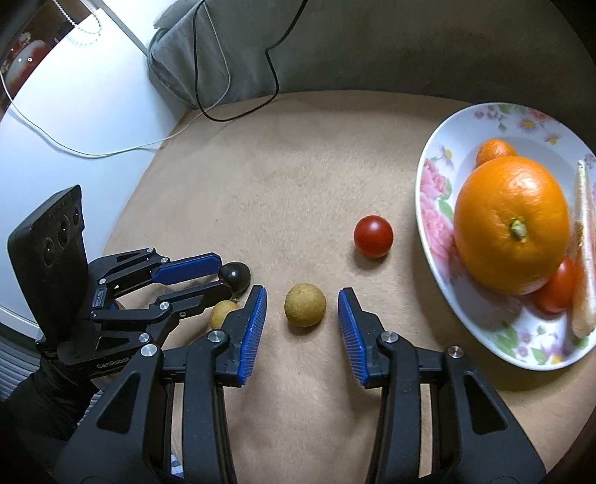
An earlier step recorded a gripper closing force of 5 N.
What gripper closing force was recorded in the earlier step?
The recorded closing force was 5 N.

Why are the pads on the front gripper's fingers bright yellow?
The pads on those fingers are blue, not yellow.

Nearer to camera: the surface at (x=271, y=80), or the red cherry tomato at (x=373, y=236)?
the red cherry tomato at (x=373, y=236)

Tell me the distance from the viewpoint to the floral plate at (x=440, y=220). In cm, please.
approx. 10.8 centimeters

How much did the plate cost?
The photo can't show what the plate cost.

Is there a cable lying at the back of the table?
Yes, there is.

